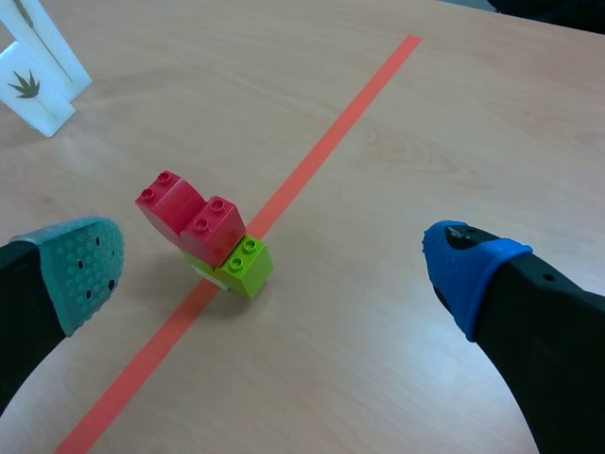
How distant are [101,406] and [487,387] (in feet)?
0.941

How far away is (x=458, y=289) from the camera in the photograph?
0.315ft

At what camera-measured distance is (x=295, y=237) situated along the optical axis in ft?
1.118

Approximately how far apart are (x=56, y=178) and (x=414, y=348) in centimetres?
41.6

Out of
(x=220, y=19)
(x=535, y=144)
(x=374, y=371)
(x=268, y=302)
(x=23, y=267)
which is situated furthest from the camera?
(x=220, y=19)

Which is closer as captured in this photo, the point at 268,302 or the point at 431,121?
the point at 268,302

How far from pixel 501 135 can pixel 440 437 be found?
0.293 meters

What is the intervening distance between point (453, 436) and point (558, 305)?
22.7 cm

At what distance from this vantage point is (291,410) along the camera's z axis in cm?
26.6

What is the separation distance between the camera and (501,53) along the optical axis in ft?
1.478

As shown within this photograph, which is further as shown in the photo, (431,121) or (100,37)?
(100,37)

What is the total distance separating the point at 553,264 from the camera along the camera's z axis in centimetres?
30.1

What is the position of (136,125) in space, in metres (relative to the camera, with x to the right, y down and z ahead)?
(-0.209, -0.121, 0.447)

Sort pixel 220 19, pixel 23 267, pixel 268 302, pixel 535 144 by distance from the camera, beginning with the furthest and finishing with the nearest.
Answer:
pixel 220 19 > pixel 535 144 > pixel 268 302 > pixel 23 267

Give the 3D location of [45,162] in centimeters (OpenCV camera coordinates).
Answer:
(-30.8, -7.4, 42.8)

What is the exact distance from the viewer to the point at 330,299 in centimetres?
30.7

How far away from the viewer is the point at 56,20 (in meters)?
0.611

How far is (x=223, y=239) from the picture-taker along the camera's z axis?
0.816 ft

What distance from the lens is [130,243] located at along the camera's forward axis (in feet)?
1.166

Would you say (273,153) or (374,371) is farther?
(273,153)

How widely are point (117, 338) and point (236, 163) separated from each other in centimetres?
20.4

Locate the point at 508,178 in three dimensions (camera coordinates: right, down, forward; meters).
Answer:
(0.191, -0.045, 0.351)

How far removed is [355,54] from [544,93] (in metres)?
0.228
